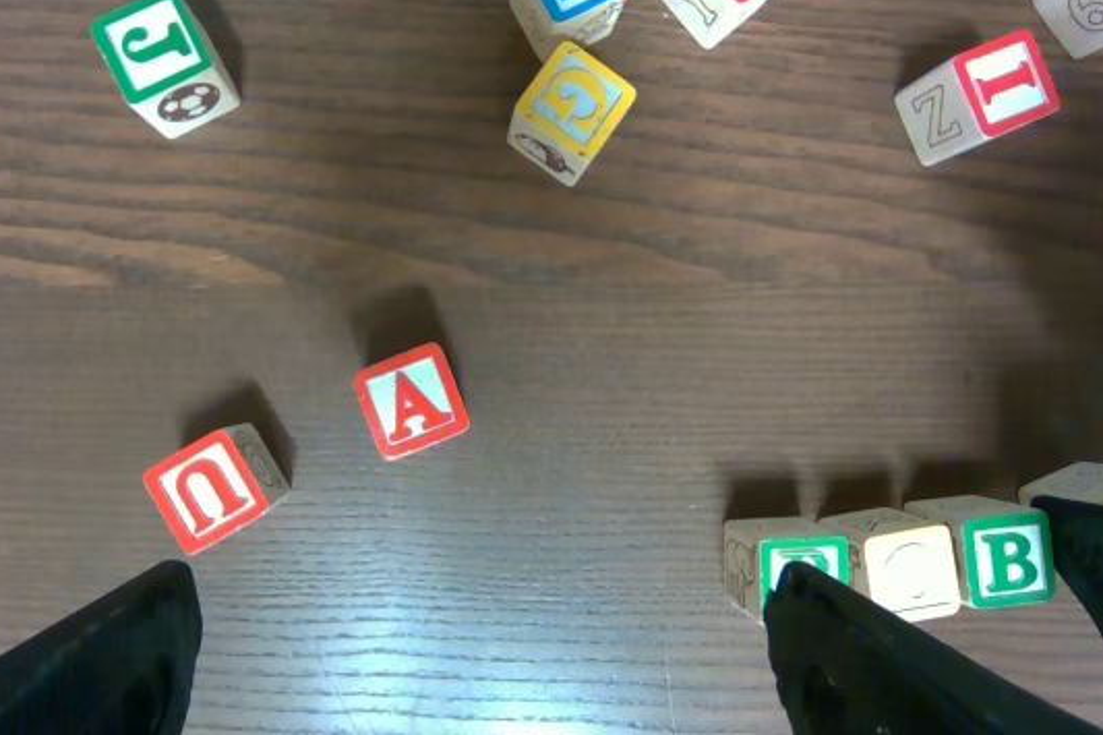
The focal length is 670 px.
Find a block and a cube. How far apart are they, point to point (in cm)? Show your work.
Block: pixel (154, 44), depth ≈ 21.1 cm
Cube: pixel (986, 92), depth ≈ 22.2 cm
Gap across the image ≈ 27.3 cm
Depth gap = 22.2 − 21.1 = 1.1 cm
Total distance = √(gap across the image² + depth gap²) = √(27.3² + 1.1²) = 27.3 cm
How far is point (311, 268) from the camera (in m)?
0.243
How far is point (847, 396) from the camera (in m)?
0.251
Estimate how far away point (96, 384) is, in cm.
23.8
